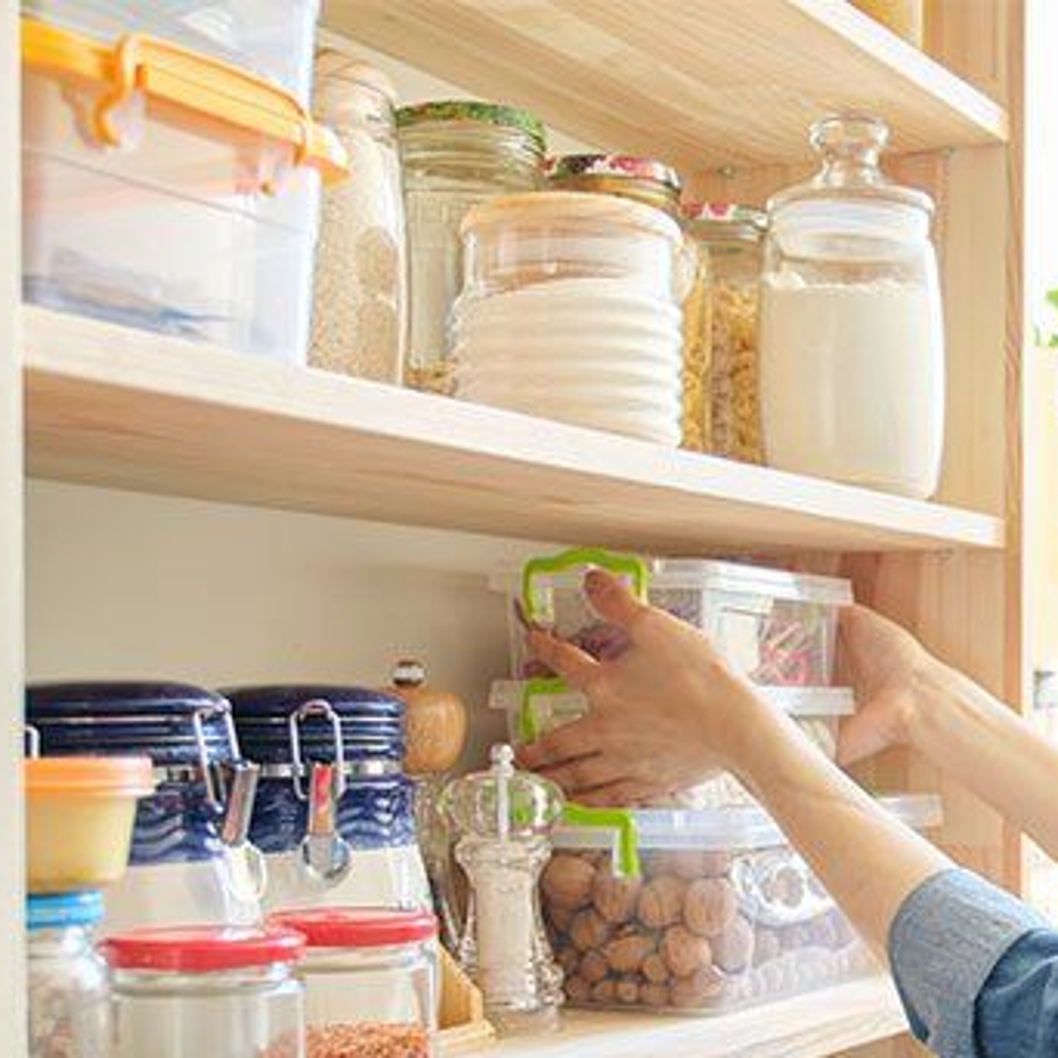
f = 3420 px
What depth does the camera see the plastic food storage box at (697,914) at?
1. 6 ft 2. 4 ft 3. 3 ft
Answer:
1
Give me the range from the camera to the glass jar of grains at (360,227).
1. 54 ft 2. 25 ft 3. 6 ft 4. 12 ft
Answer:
3
